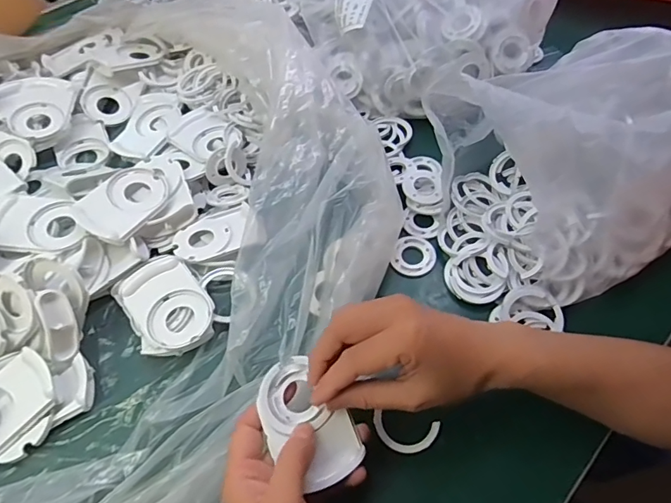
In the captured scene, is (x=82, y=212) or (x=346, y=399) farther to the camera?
(x=82, y=212)

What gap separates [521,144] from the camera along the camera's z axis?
38.9 centimetres

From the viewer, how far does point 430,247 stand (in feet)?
1.515

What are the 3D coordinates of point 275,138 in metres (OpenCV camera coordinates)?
(-0.059, -0.114, 0.480)

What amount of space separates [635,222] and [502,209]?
0.378ft

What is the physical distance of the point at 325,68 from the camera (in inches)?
21.94

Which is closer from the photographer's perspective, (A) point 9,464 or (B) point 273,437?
(B) point 273,437

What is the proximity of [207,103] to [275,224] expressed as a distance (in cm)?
19.0

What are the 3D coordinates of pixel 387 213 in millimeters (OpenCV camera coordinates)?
(50, -36, 438)

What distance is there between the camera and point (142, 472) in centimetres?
36.0

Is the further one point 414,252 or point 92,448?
point 414,252

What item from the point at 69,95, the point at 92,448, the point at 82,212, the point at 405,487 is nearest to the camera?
the point at 405,487

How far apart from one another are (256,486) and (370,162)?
27.8cm

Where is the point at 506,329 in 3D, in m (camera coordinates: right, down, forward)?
(0.122, 0.055, 0.331)

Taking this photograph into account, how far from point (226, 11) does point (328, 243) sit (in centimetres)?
33.1

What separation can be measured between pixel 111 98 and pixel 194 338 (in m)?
0.352

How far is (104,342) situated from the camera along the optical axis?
1.440 ft

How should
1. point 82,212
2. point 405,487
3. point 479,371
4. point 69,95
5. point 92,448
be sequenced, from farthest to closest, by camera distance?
1. point 69,95
2. point 82,212
3. point 92,448
4. point 405,487
5. point 479,371

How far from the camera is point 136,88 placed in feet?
1.958

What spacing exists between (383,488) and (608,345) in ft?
0.632

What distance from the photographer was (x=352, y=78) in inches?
21.79

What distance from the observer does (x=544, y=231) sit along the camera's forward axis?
1.350ft

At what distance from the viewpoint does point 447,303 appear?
1.441ft
